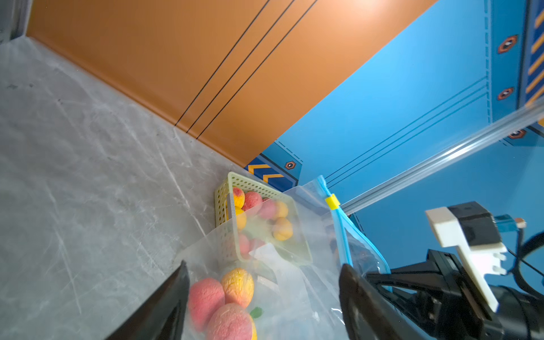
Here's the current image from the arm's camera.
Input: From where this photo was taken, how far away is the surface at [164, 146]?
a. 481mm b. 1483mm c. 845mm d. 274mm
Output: a.
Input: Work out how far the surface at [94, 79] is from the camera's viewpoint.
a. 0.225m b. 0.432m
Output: b.
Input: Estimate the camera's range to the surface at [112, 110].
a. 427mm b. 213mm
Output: a.
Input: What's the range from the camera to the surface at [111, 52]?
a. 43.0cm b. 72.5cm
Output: a.
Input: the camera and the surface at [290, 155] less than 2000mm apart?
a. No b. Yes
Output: b.
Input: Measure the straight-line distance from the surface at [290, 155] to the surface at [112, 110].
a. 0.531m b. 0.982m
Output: a.
